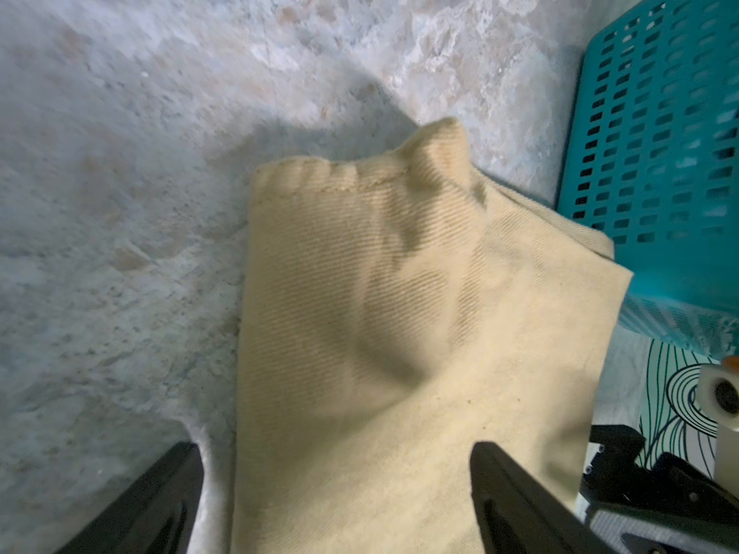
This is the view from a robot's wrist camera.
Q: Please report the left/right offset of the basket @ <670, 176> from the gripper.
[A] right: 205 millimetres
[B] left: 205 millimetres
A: [A]
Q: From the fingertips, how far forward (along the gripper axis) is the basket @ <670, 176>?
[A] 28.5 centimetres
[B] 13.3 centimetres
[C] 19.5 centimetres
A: [B]
